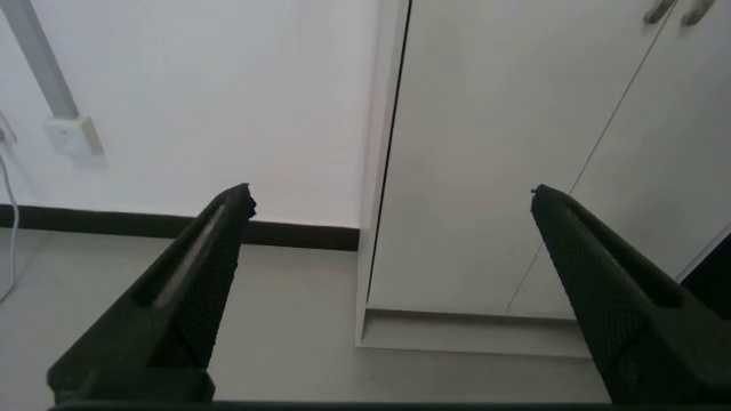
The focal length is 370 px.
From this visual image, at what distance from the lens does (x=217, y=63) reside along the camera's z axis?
0.714 m

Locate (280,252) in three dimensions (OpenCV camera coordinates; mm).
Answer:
(-215, 109, 946)

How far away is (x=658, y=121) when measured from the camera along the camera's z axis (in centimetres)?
47.3

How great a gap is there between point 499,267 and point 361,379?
1.190 feet

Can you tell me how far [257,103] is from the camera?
2.495 feet

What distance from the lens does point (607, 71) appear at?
0.433m

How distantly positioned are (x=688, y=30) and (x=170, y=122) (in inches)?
33.89

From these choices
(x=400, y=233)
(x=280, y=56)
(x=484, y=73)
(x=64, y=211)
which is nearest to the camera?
(x=484, y=73)

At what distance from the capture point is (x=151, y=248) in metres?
0.921

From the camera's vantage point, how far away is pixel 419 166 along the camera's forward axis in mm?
506

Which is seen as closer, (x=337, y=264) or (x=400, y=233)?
(x=400, y=233)

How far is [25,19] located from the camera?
65.5 centimetres

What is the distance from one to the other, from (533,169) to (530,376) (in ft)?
1.702

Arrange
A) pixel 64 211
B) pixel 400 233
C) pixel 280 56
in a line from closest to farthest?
pixel 400 233
pixel 280 56
pixel 64 211

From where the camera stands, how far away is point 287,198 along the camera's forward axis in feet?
2.959

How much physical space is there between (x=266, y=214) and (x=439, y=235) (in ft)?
1.629

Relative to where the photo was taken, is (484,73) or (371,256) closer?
(484,73)

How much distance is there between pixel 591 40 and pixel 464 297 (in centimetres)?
45.5

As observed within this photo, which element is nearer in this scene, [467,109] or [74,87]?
[467,109]

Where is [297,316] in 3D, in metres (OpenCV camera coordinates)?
(-0.152, 0.241, 0.836)

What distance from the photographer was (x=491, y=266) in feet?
2.097

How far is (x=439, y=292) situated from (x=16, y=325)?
2.867 ft

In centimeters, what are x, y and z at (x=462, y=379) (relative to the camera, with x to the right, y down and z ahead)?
(20.6, 35.8, 77.6)
